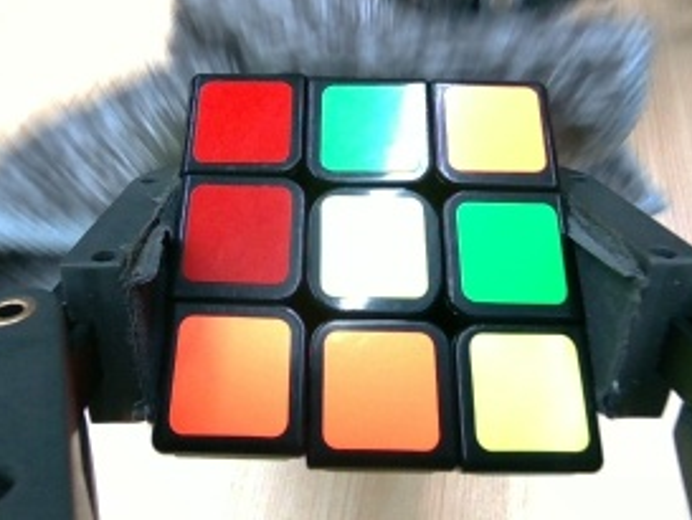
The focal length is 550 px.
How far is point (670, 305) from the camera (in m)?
0.073
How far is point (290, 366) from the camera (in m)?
0.081
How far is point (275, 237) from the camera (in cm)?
8.9
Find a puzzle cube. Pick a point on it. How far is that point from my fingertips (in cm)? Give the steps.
Where the fingertips would meet: pixel (371, 225), depth ~ 11.2 cm
Puzzle cube: pixel (373, 267), depth ~ 8.8 cm
Forward = object depth - fingertip depth = 8.8 - 11.2 = -2.4 cm
Right of the fingertips ~ -0.2 cm
Down from the fingertips ~ 0.6 cm
Straight-line distance = sqrt(forward**2 + right**2 + down**2) = sqrt((-2.4)**2 + (-0.2)**2 + 0.6**2) = 2.5 cm
